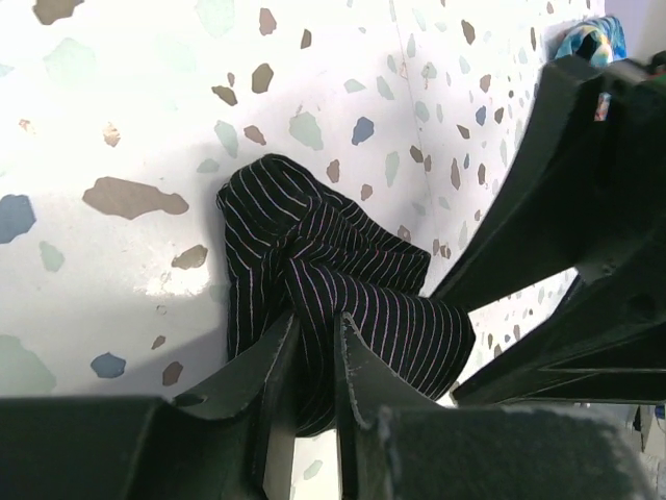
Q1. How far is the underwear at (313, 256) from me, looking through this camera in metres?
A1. 0.154 meters

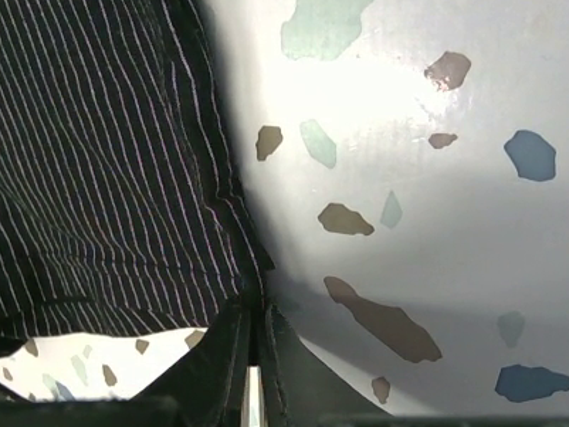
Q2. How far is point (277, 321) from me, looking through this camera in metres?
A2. 0.120 meters

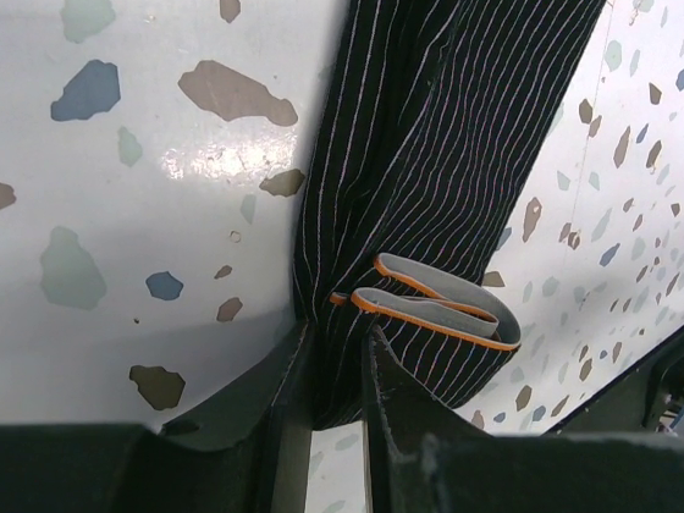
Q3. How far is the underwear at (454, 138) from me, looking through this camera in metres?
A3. 0.151 meters

